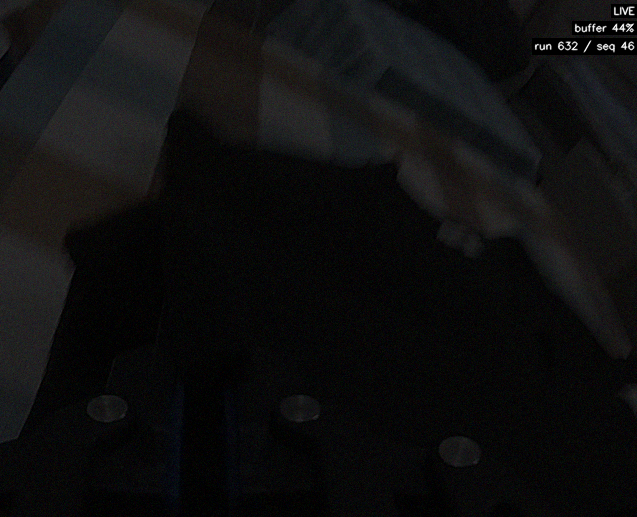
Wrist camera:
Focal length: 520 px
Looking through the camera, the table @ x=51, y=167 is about 241 mm away.
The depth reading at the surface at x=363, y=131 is 496 mm.
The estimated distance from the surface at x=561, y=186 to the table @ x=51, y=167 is 1145 mm.
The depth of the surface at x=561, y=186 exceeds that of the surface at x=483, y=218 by 582 mm.
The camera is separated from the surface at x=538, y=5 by 2520 mm.
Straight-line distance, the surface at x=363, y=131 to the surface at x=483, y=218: 164 mm.
